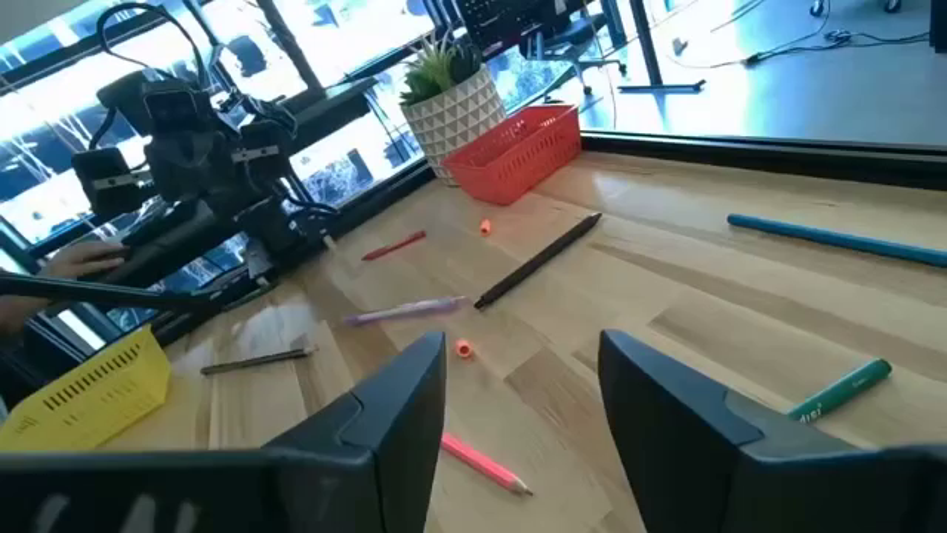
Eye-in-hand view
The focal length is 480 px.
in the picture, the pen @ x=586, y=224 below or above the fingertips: above
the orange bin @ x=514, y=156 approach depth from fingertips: 45 cm
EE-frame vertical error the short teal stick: 7 cm down
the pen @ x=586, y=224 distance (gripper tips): 34 cm
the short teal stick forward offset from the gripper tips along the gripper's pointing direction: 9 cm
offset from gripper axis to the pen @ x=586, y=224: 8 cm right, 6 cm down
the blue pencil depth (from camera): 27 cm
